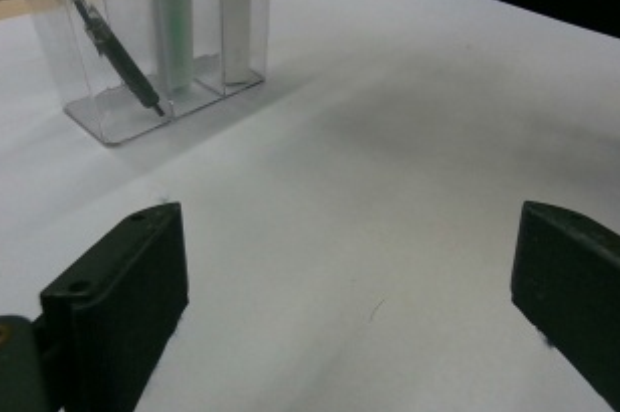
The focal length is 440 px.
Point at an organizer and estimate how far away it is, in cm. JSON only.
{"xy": [151, 21], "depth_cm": 22.5}
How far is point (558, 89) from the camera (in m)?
0.363
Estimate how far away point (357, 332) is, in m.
0.181
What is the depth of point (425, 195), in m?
0.248
